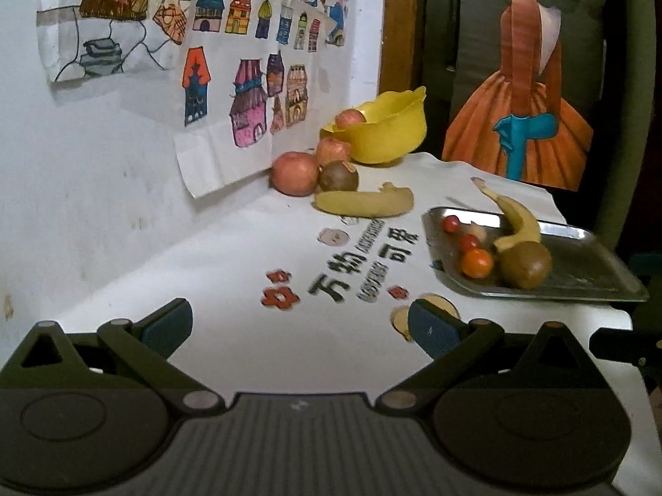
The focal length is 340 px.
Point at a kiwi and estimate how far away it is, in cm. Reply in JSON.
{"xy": [338, 176], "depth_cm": 45.0}
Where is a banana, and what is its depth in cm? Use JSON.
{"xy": [392, 201], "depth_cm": 42.7}
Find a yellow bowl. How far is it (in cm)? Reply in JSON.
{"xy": [394, 129], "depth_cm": 56.0}
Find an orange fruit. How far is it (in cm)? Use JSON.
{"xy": [475, 264], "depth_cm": 30.4}
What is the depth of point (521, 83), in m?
0.83
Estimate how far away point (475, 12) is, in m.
0.77
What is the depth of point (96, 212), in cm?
24.1
